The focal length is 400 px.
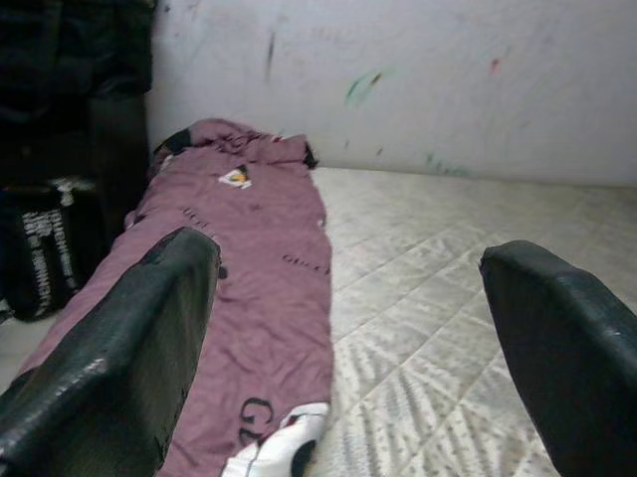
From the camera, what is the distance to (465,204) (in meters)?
1.252

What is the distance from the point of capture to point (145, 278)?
0.229 ft

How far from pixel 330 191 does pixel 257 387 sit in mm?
788

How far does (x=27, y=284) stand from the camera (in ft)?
3.675

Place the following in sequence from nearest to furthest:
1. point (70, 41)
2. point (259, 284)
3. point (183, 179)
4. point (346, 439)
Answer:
point (346, 439) → point (259, 284) → point (70, 41) → point (183, 179)

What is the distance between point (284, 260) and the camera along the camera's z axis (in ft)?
2.681

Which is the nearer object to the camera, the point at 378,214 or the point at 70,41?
the point at 70,41

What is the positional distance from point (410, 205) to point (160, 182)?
0.714m

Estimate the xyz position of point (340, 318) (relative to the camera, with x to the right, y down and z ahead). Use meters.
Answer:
(0.038, 0.149, 0.714)

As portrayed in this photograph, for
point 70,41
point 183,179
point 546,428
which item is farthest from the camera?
point 183,179

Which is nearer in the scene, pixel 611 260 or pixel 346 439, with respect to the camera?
pixel 346 439

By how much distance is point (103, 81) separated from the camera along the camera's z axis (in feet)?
3.066

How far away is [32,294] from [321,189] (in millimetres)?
870

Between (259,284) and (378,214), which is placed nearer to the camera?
(259,284)

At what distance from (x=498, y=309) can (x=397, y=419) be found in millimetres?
500

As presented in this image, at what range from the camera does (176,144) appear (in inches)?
51.13

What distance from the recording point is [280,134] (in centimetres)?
140.3

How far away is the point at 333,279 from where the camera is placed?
820 mm

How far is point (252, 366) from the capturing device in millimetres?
566

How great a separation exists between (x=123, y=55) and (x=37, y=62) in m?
0.173

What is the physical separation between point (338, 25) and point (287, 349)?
1064mm

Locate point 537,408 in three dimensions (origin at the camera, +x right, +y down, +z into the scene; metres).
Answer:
(0.043, 0.034, 0.080)

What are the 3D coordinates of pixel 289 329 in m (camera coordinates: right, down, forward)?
(-0.047, 0.147, 0.625)
